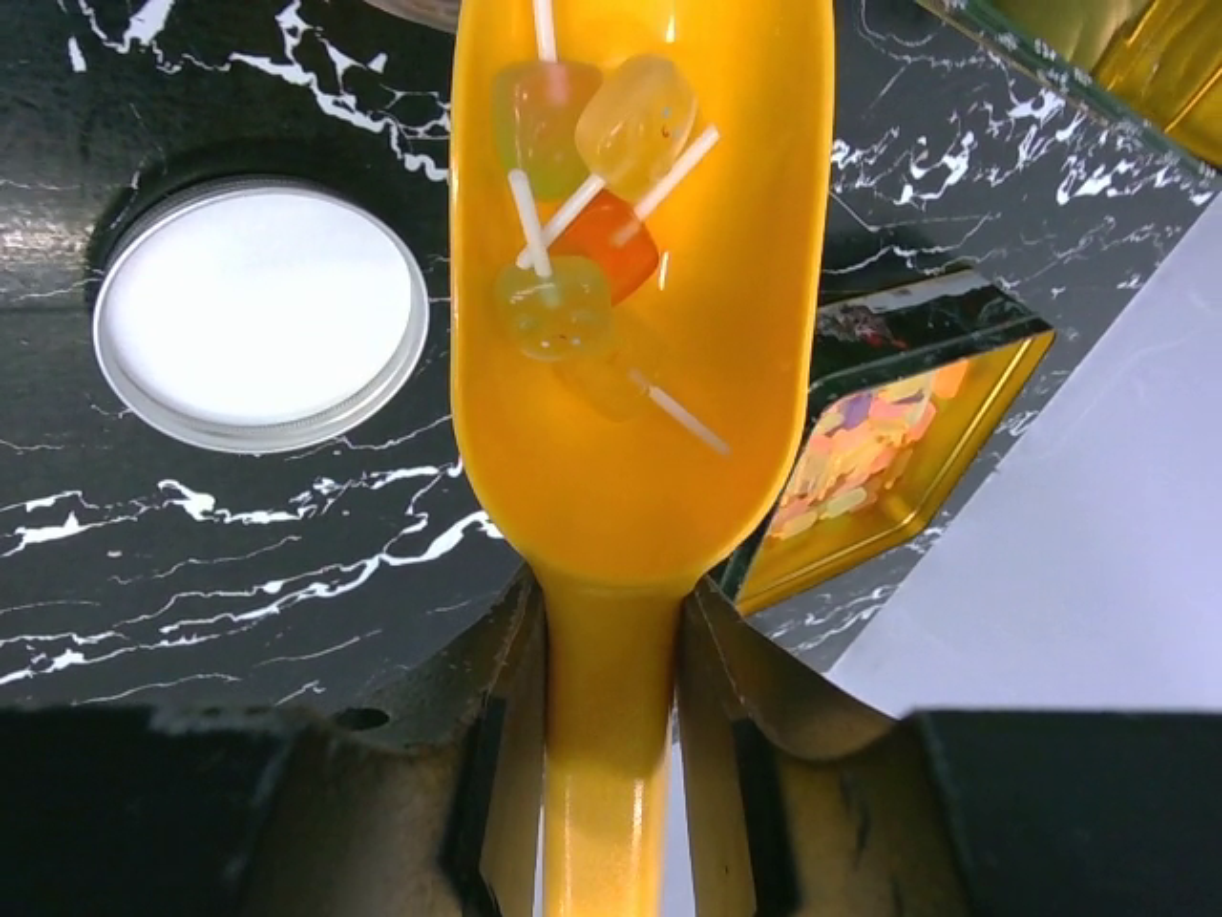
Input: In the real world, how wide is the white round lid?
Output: 8.6 cm
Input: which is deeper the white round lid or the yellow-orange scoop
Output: the white round lid
